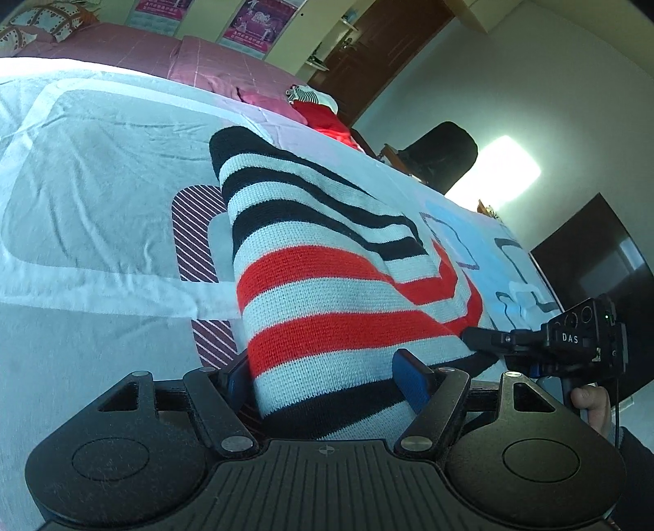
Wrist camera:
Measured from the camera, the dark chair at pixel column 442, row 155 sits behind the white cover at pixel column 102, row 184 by 2.34 metres.
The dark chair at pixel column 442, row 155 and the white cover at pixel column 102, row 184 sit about 2.85 metres from each other.
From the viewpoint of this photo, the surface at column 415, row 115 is 2.87 metres away.
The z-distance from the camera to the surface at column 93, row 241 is 0.14 metres.
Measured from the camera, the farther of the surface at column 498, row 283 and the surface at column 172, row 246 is the surface at column 498, row 283.
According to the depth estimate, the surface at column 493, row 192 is 2.28 metres from the camera.
